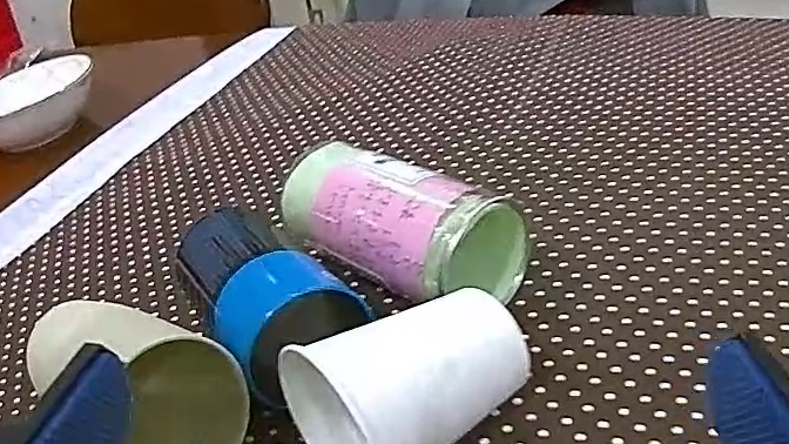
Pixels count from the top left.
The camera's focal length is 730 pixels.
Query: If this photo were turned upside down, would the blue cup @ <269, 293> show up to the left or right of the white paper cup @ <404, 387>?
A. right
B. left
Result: A.
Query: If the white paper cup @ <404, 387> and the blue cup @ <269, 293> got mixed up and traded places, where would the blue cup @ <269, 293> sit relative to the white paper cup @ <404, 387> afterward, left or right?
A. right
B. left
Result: A.
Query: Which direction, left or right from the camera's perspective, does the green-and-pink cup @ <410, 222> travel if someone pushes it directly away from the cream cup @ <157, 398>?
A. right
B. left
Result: A.
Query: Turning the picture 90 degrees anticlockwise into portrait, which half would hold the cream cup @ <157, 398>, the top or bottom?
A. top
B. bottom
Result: B.
